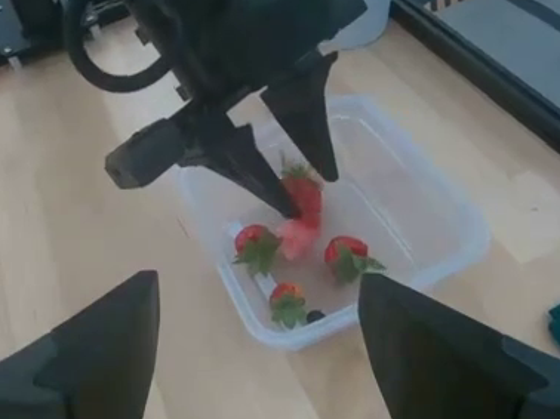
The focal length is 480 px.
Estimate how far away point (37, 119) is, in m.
0.533
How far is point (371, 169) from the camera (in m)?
0.404
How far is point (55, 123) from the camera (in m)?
0.525
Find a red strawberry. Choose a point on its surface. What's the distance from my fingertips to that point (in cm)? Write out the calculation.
Where the fingertips would meet: pixel (266, 303), depth: about 10.9 cm
Red strawberry: pixel (257, 242), depth: about 36.4 cm
Forward = object depth - fingertip depth = 36.4 - 10.9 = 25.5 cm
Right of the fingertips: about 1.8 cm
Down from the fingertips: about -0.3 cm
Distance = sqrt(forward^2 + right^2 + down^2) = sqrt(25.5^2 + 1.8^2 + (-0.3)^2) = 25.6 cm
